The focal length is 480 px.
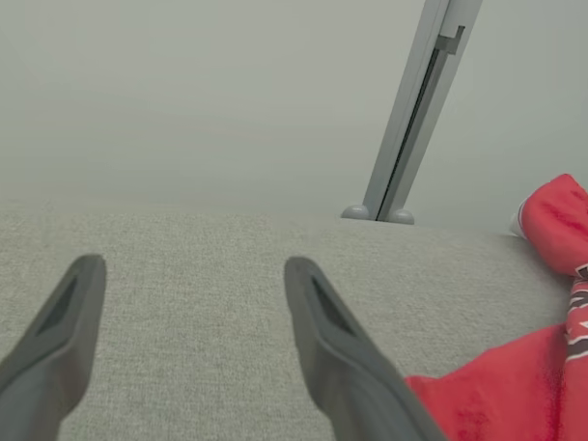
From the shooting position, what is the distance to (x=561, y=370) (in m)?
0.249

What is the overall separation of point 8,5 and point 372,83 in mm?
474

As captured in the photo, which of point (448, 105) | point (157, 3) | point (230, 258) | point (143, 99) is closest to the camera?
point (230, 258)

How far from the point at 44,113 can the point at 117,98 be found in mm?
105

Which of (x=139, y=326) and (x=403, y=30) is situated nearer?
(x=139, y=326)

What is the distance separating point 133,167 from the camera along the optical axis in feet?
2.170

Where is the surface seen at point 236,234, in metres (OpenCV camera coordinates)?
(-0.045, 0.010, 0.360)

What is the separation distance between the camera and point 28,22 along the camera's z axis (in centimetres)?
54.7

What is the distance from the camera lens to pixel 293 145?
682 mm

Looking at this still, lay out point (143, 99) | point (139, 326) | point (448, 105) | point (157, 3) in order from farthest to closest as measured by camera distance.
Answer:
point (448, 105), point (143, 99), point (157, 3), point (139, 326)

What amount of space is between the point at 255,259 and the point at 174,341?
4.05 inches

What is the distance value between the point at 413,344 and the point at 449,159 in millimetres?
502

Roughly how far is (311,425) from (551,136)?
65.7 cm

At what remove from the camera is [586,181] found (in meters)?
0.771

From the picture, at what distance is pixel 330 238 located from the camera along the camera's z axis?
1.241 ft

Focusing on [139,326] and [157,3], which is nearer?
[139,326]

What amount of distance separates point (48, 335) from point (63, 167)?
2.136 ft

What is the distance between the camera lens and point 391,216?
76.2cm

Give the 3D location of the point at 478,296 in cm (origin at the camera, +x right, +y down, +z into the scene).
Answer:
(12.0, 5.1, 33.4)

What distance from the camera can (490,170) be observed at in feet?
2.436

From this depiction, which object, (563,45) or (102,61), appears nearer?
(102,61)

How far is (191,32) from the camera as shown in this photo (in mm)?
586

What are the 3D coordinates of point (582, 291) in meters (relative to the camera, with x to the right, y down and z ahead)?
(0.179, 0.045, 0.325)
